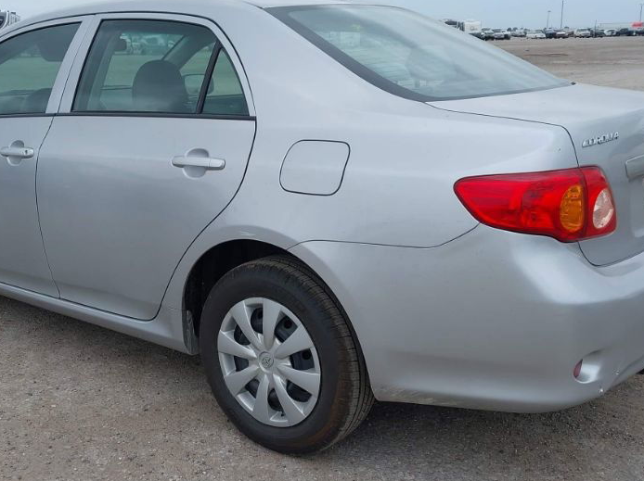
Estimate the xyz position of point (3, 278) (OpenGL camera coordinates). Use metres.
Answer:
(-1.50, -0.18, -4.04)

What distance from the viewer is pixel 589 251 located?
2.69 m

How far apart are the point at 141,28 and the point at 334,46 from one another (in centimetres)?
92

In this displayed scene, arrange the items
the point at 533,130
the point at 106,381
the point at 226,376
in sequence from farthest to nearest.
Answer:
the point at 106,381 > the point at 226,376 > the point at 533,130

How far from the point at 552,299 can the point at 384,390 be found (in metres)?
0.64

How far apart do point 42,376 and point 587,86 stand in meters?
2.62

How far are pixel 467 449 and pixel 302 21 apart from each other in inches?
66.9

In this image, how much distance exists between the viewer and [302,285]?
2.88m

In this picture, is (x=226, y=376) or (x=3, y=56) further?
(x=3, y=56)

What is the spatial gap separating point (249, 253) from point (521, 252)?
1080 mm

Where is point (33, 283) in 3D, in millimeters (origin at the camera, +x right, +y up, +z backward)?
(-1300, -193, -3885)

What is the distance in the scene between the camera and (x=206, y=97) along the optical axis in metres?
3.29

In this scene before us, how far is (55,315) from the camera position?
4.57 metres

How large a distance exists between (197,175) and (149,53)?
28.2 inches

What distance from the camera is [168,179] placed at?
127 inches

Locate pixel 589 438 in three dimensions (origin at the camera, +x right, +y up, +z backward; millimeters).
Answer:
(979, -728, -3316)

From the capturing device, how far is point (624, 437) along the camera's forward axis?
3319 mm

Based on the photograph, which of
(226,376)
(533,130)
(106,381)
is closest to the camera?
(533,130)

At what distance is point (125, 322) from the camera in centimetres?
356

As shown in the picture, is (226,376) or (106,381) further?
(106,381)

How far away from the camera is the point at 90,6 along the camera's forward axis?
383 centimetres

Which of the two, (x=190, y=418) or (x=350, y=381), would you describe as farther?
(x=190, y=418)

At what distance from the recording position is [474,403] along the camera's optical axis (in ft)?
9.11
